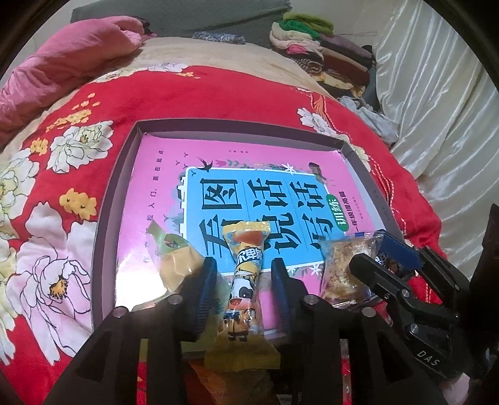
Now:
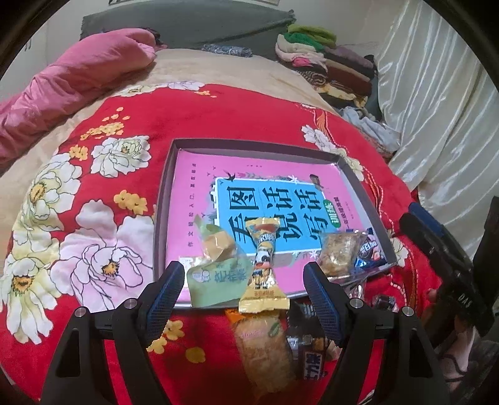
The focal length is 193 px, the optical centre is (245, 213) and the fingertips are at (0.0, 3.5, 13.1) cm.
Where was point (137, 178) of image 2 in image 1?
[89, 172]
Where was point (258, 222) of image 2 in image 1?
[240, 228]
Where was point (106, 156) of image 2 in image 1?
[63, 148]
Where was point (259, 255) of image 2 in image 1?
[236, 285]
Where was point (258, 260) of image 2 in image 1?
[235, 294]
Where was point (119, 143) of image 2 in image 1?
[79, 132]
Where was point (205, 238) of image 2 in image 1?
[162, 257]
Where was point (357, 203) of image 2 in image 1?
[366, 199]
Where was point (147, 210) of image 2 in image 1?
[95, 214]
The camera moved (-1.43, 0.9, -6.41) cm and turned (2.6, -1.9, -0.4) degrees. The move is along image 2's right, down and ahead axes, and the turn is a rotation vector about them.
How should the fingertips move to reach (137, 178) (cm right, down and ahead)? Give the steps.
Match in image 1: (89, 172)
Lens distortion: too large to triangulate
Depth by eye ≈ 21.4 cm
Right of the camera ≈ -13.7 cm
Down from the camera ≈ -4.4 cm
From the fingertips = (right, down, depth) − fingertips = (-13.7, -4.4, 21.4) − (0.0, 3.5, 13.1) = (-13.7, -7.9, 8.3) cm
Would the fingertips close on that exact spot? no
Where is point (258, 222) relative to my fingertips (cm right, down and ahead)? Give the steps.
Match in image 1: (240, 228)
Lens distortion: small
With the camera's turn undone = (240, 228) rotated by (-2.6, 1.9, 0.4) degrees = (246, 237)
Parallax in y = 237 − 222 = 15 px
Pixels from centre = 237 − 213 = 24 px
Depth = (focal length × move down − pixels from centre × move ahead) ÷ parallax = (193 × 0.9 − 24 × (-6.41)) ÷ 15 = (173.7 − (-153.84)) ÷ 15 = 327.54 ÷ 15 = 21.8 cm
Right of the camera = (x − centre x) × depth ÷ focal length = (258 − 245) × 21.8 ÷ 193 = 1.5 cm
Down from the camera = (y − centre y) × depth ÷ focal length = (222 − 213) × 21.8 ÷ 193 = 1.0 cm
From the fingertips = (right, down, depth) − fingertips = (1.5, 1.0, 21.8) − (0.0, 3.5, 13.1) = (1.5, -2.5, 8.7) cm
Would the fingertips close on that exact spot? no
